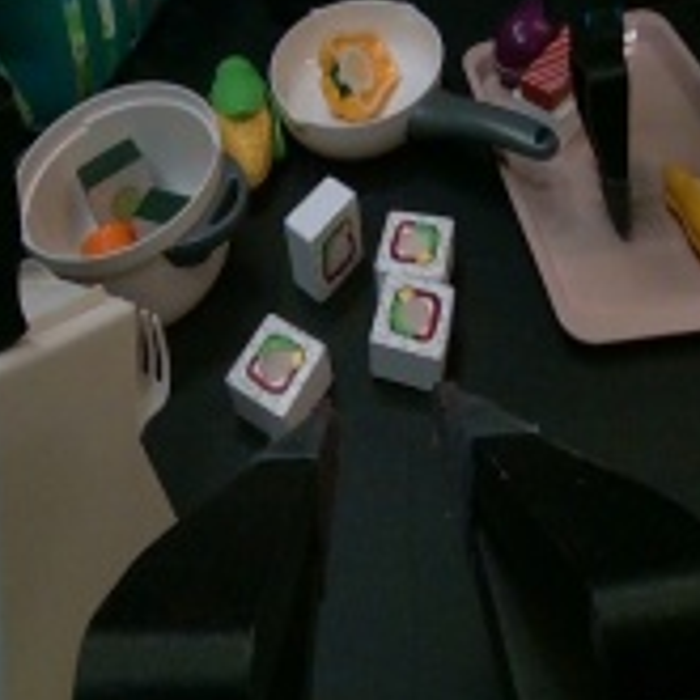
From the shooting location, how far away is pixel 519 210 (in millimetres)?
397

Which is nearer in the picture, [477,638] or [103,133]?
[477,638]

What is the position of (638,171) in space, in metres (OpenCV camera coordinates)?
(0.181, -0.084, 0.406)

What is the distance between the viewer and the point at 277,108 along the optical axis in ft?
1.44

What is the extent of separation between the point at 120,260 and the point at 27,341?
142 millimetres

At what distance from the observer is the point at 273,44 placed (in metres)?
0.52

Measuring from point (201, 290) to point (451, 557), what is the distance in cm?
18.6

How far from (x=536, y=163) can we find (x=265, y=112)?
17.6 centimetres

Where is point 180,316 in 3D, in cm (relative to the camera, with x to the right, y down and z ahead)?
(-9.9, -1.5, 39.2)

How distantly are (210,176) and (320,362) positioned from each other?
101 mm

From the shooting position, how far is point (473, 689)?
28.0 centimetres

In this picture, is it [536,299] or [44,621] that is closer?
[44,621]

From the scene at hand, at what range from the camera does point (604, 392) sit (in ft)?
1.11

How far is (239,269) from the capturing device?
0.41m

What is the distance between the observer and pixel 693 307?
1.150 ft

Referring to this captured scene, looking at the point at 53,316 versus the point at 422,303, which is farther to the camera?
the point at 422,303

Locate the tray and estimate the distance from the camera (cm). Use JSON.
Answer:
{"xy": [646, 210], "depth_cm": 39.0}

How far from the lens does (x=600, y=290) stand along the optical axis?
0.37 metres
